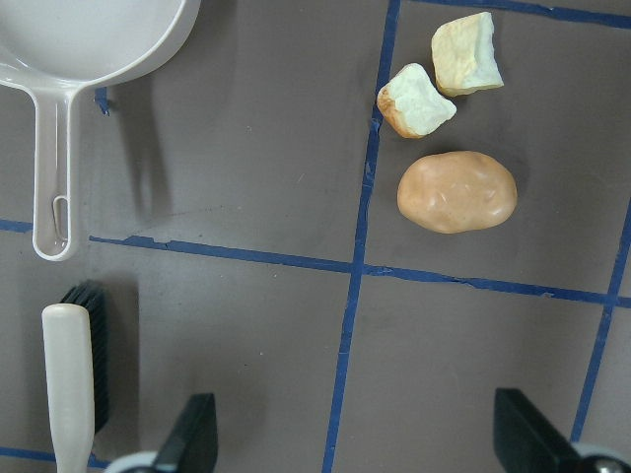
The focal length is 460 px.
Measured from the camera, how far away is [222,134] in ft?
1.33

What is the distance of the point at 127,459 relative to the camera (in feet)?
1.53

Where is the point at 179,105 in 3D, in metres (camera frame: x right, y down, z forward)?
(-0.121, -0.115, 0.402)

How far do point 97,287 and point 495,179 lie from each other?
0.37m

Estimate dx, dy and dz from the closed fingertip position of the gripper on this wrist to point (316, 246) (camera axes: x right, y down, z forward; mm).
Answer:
(-12, -48, 261)

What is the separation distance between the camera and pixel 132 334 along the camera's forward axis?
17.40 inches

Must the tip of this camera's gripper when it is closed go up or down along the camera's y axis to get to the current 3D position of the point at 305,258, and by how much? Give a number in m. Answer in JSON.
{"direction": "up", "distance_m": 0.037}

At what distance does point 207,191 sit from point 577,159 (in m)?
0.33

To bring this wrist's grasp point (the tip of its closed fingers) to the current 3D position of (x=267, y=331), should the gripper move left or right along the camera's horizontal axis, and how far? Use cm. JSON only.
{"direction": "left", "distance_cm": 5.9}

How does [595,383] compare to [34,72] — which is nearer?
[34,72]

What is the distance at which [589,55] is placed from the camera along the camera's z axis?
0.39 metres

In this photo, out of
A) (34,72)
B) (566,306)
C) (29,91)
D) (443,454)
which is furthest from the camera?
(443,454)

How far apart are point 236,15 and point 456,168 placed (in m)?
0.23

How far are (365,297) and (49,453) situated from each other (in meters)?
0.36

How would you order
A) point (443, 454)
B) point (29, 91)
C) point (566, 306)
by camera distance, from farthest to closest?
point (443, 454)
point (566, 306)
point (29, 91)

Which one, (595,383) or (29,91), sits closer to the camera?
(29,91)

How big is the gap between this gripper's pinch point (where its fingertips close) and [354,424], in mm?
320

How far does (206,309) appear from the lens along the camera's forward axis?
17.13 inches

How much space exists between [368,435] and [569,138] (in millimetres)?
333

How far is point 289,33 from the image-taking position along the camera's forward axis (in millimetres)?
389

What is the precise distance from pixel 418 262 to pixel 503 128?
0.14 metres

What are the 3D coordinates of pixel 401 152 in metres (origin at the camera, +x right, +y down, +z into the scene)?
(0.074, -0.074, 0.404)

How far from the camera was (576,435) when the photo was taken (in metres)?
0.45

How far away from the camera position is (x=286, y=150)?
406 mm

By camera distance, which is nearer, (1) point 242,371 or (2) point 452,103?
(2) point 452,103

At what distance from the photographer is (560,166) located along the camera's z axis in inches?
15.82

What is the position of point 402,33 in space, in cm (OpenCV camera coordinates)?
(7.2, -17.2, 38.6)
